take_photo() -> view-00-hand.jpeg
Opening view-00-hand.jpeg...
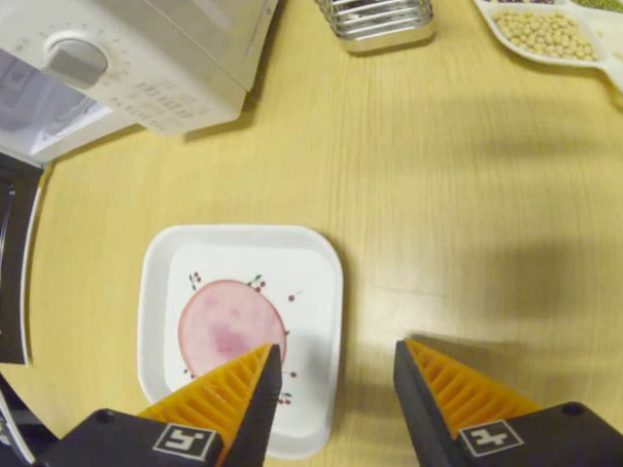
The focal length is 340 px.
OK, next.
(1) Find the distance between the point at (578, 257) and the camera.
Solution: 132 millimetres
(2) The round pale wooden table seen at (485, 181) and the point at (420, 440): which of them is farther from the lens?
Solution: the round pale wooden table seen at (485, 181)
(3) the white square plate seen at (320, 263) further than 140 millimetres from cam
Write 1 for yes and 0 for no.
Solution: 1
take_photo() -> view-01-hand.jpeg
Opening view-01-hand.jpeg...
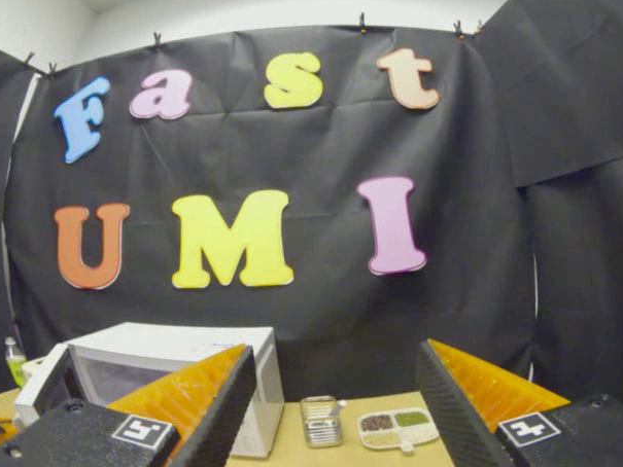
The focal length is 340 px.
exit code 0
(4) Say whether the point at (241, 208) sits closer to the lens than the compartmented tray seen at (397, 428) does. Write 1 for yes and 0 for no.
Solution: 0
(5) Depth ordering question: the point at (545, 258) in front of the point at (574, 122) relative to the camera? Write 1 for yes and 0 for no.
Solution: 0
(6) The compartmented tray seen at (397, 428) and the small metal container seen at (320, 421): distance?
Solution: 168 millimetres
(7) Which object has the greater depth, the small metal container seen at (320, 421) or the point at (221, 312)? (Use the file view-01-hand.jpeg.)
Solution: the point at (221, 312)
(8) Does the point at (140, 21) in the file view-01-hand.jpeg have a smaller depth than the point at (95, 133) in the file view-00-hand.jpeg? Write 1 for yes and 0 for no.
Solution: 0
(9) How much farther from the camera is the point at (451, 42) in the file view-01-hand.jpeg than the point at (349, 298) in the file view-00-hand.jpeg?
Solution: 858 millimetres
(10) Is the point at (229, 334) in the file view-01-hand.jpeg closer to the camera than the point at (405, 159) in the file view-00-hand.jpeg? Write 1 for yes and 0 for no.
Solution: 0
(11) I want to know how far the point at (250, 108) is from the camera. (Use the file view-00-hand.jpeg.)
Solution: 235 millimetres
